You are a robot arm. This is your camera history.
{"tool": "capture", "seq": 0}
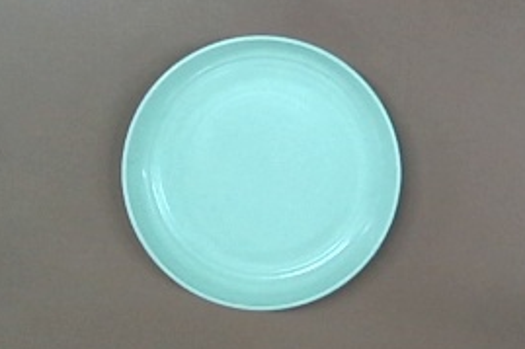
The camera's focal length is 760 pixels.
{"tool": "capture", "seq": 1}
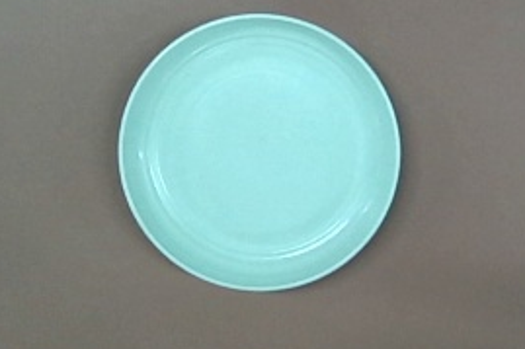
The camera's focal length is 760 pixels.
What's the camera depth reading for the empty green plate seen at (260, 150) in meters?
Roughly 0.554 m

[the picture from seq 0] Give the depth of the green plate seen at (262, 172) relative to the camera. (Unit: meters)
Roughly 0.560 m

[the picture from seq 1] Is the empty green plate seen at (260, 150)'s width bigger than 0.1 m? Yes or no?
Yes

